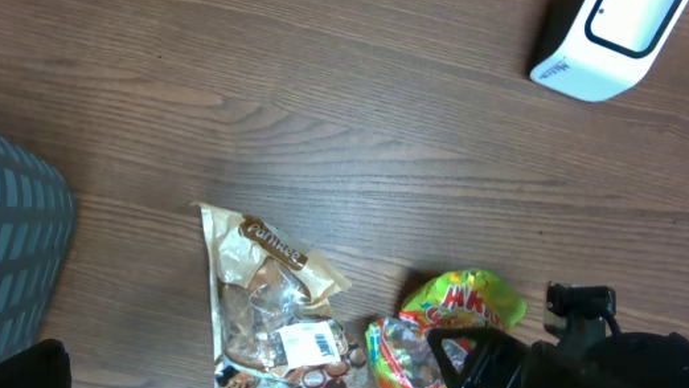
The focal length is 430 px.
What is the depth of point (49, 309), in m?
0.41
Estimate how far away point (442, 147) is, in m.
0.45
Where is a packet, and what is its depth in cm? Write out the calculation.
Pixel: (286, 351)
Edges: (211, 304), (335, 293)
Size in the image = √((335 - 211)² + (304 - 293)²) = 124 px
Physical size ≈ 12.2 cm
Depth = focal length · physical size / size in the image = 430 · 12.2 / 124 = 42.3 cm
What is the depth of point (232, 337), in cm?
40.0
